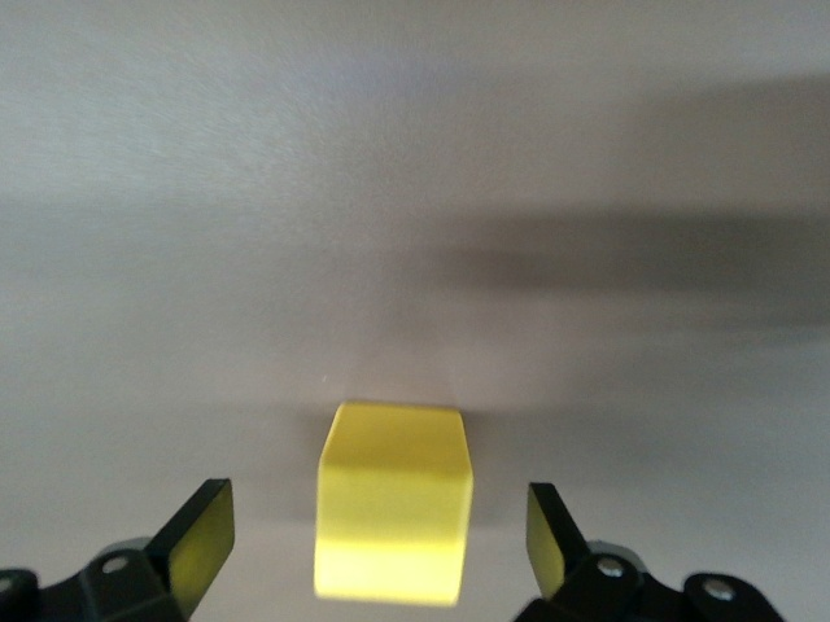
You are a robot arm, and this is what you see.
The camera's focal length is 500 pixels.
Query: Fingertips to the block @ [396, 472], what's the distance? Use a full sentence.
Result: The separation between the fingertips and the block @ [396, 472] measures 1.1 cm.
